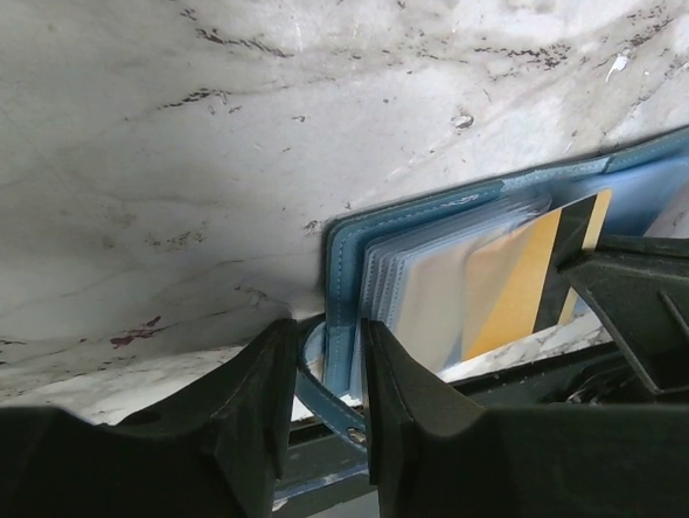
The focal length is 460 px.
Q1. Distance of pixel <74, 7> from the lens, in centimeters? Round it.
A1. ~7 centimeters

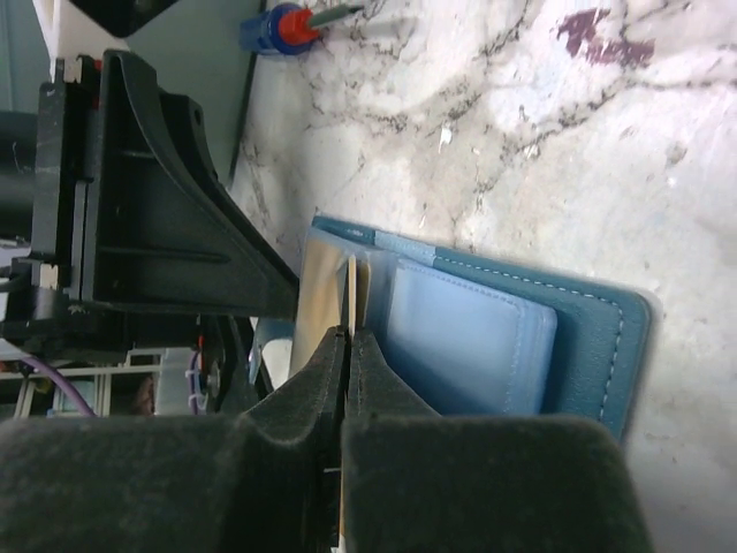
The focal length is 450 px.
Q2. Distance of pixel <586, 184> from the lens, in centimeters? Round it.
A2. ~9 centimeters

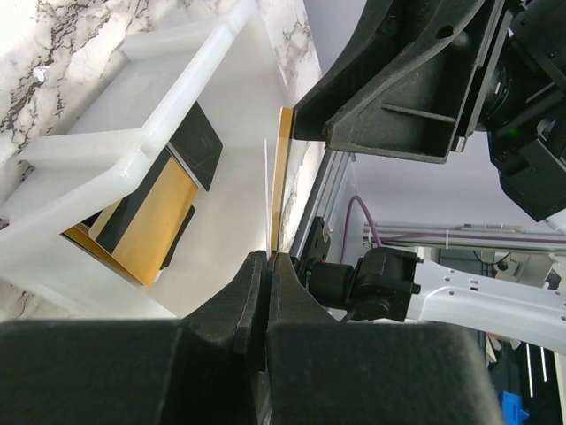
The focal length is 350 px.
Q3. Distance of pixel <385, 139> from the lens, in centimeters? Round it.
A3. ~17 centimeters

